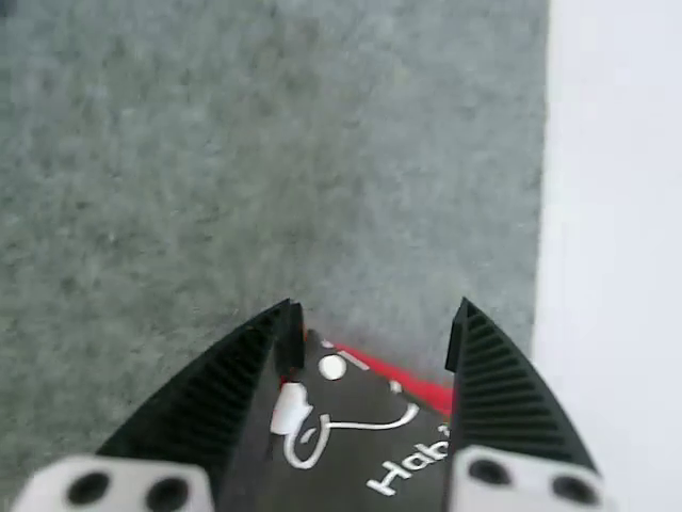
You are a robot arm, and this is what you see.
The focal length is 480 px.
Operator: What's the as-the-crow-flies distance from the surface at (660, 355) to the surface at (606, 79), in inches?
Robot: They're about 7.8 in apart.
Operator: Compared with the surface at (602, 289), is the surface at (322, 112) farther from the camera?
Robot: no
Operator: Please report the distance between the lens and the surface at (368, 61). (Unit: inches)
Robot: 9.7 in.
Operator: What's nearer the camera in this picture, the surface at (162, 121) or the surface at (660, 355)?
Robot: The surface at (162, 121) is closer to the camera.
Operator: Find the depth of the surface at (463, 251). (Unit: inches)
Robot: 11.6 in, roughly.
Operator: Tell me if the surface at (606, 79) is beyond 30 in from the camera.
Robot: no
